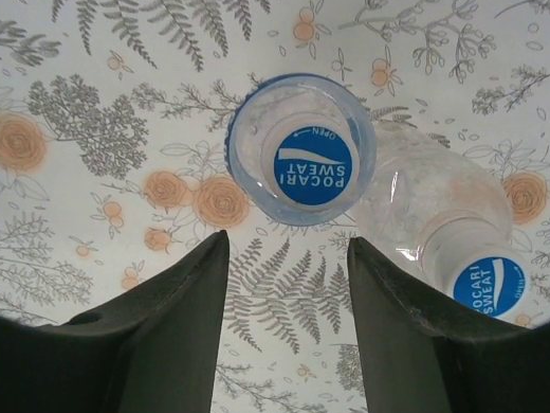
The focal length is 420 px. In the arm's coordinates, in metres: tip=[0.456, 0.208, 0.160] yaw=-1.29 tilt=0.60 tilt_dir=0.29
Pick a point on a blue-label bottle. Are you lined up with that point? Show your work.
Blue-label bottle: pixel (301, 154)
Where the gripper would land if lowered straight down: (291, 159)
Offset right in the picture ≈ 0.005 m
Offset up in the picture ≈ 0.032 m
Picture right, in the arm's axes = (cos(yaw), sin(yaw)) = (cos(-1.29), sin(-1.29)) = (0.277, -0.961)
Picture up, in the arm's axes = (-sin(yaw), cos(yaw)) = (0.961, 0.277)
Move = offset right × picture right + offset up × picture up = 0.005 × (0.277, -0.961) + 0.032 × (0.961, 0.277) = (0.032, 0.004) m
Goal = tip + move = (0.456, 0.208) + (0.032, 0.004) = (0.488, 0.212) m
Distance to move = √(0.032² + 0.004²) = 0.032 m
Lined up (within 0.02 m)? 0.032 ≥ 0.02, so no
